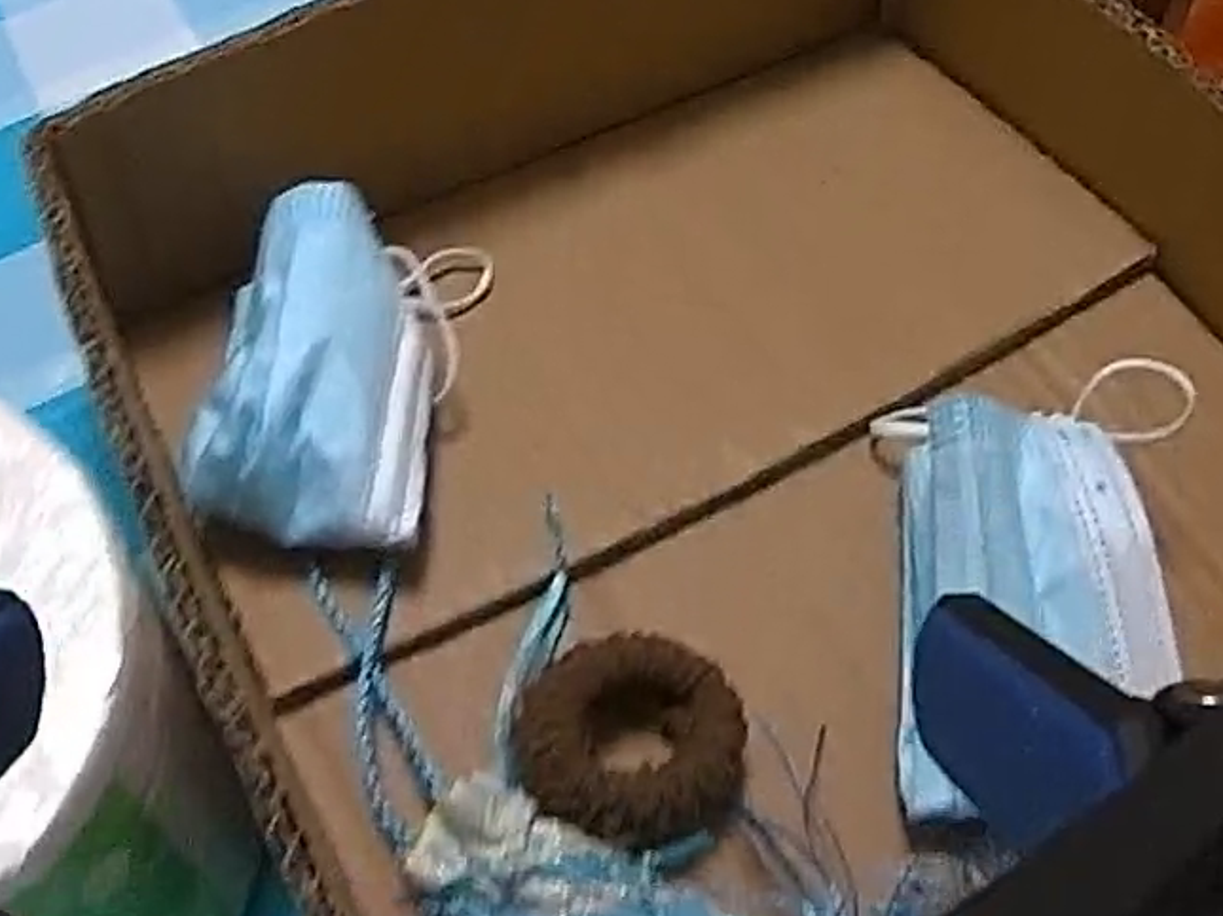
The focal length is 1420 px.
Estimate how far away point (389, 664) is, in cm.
28.3
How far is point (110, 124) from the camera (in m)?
0.313
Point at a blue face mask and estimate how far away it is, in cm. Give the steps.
Position in the image: (310, 433)
Endpoints: (229, 334), (432, 407)
Size in the image = √((432 - 229)² + (407 - 334)²) = 216 px
True size ≈ 4.7 cm
Distance from the camera = focal length · true size / size in the image = 1420 · 4.7 / 216 = 30.9 cm
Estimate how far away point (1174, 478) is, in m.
0.299
